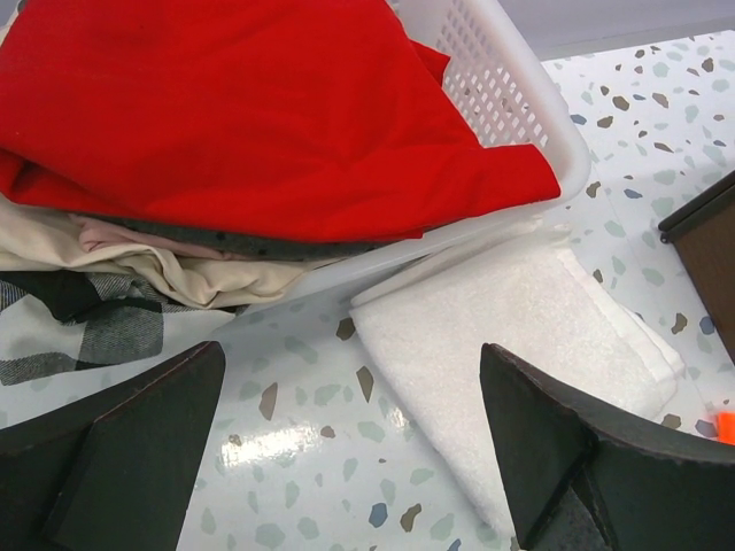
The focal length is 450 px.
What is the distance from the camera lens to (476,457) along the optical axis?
0.290 meters

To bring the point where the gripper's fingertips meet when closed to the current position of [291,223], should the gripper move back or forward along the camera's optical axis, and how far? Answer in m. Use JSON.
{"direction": "forward", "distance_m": 0.078}

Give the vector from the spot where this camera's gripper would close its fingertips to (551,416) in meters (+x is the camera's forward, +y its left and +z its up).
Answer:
(-0.057, -0.044, -0.004)

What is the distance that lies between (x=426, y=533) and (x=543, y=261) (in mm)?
212

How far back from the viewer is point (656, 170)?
16.10 inches

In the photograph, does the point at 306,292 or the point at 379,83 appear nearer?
the point at 306,292

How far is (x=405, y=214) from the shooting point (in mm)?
249

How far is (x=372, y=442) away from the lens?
1.064 ft

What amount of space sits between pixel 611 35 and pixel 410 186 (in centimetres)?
37.2

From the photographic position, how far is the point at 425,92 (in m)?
0.339

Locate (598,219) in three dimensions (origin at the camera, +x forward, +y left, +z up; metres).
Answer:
(0.390, -0.197, 0.052)

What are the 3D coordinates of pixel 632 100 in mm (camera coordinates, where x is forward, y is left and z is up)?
(440, -256, 178)

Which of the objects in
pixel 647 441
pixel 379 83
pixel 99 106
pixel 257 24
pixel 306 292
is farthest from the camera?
pixel 379 83

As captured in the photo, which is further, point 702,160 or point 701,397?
point 702,160

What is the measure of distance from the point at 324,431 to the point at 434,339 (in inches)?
4.15

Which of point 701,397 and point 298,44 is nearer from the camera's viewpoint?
point 298,44

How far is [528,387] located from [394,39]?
31.6 centimetres

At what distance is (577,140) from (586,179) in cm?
2.9

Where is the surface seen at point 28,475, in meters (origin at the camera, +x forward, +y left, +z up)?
(0.064, 0.050, -0.028)

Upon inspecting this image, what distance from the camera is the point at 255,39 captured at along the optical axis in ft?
0.946

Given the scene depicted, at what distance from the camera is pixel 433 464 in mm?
318

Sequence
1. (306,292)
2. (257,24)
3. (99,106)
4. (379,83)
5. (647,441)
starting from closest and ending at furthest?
(647,441) → (99,106) → (306,292) → (257,24) → (379,83)

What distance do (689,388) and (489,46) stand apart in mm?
303

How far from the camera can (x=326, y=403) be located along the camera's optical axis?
33.5cm

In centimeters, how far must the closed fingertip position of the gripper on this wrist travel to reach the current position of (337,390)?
20.1

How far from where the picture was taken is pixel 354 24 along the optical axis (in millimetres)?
327

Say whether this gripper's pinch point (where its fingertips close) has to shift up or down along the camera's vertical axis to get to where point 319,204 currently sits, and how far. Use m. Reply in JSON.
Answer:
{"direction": "up", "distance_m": 0.064}
